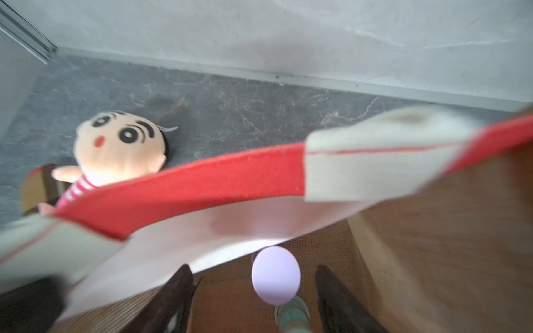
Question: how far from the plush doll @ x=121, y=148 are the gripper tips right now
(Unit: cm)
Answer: 22.0cm

